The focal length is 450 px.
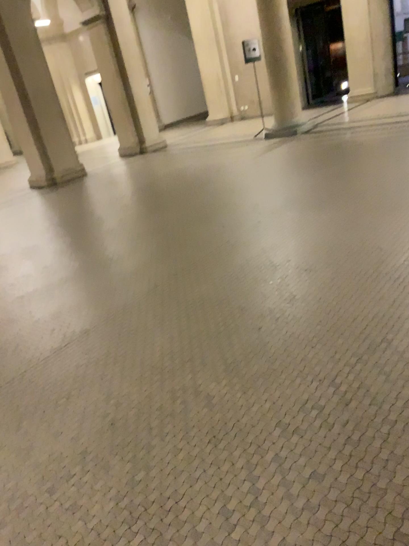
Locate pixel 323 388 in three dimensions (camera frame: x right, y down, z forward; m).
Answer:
(0.52, 0.53, 1.98)

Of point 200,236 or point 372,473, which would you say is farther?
point 200,236

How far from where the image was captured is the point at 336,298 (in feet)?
8.69

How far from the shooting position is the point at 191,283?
3.31 m

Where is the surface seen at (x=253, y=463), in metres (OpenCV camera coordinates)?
(0.19, 0.73, 1.69)

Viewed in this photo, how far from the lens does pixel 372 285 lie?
2.69 metres

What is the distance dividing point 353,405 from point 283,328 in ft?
2.31

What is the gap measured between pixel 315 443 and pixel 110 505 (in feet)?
2.58

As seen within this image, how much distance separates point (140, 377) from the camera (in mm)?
2357

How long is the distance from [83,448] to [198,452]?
1.75 feet

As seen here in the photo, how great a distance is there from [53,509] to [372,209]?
3325mm

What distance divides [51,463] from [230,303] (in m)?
1.40

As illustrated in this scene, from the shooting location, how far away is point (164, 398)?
2.16 m

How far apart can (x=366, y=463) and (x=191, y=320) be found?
1426mm

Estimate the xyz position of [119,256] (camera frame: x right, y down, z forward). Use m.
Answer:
(-0.79, -0.10, 4.28)

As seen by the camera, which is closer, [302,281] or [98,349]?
[98,349]

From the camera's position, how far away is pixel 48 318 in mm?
3322

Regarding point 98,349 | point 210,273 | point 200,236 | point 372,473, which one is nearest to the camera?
point 372,473

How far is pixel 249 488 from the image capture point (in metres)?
1.59

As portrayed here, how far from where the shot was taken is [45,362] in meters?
2.73

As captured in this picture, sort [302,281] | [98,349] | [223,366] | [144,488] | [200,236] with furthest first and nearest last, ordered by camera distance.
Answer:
[200,236] → [302,281] → [98,349] → [223,366] → [144,488]

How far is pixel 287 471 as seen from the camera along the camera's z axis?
1621mm
